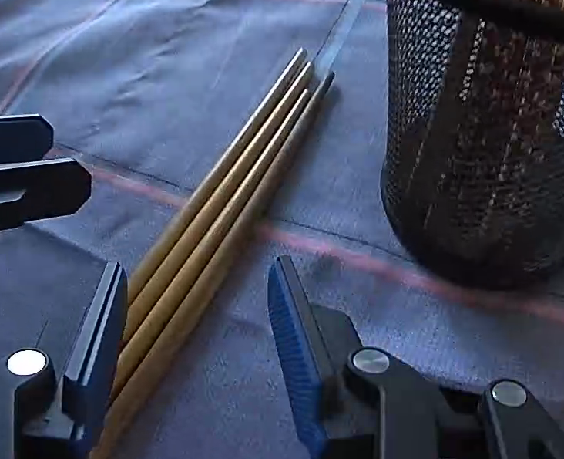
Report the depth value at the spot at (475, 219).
about 0.124 metres
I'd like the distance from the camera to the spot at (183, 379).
about 0.139 metres
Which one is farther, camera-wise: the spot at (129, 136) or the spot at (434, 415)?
the spot at (129, 136)
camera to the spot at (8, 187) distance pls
about 0.118 metres
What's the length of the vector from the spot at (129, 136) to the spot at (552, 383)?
about 0.193 metres
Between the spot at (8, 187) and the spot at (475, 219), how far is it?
about 0.132 metres
